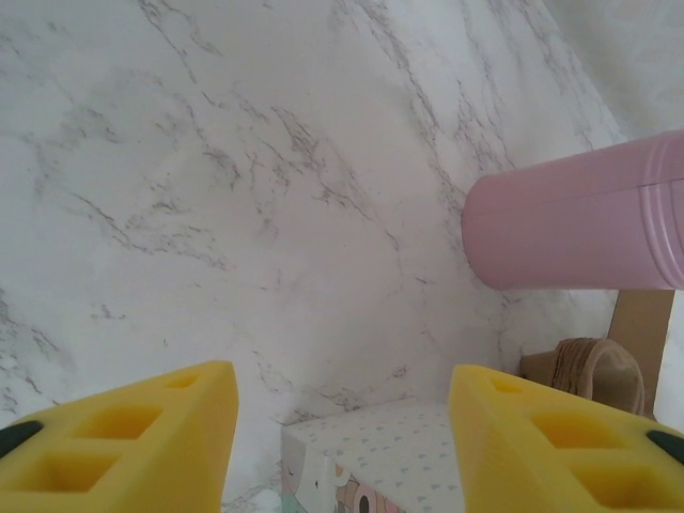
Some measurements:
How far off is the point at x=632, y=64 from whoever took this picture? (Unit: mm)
492
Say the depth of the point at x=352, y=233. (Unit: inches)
11.4
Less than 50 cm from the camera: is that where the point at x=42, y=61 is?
Yes
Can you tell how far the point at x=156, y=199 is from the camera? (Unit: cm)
22.1
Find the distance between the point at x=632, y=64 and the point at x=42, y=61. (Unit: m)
0.589
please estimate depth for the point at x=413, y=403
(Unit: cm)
28.4
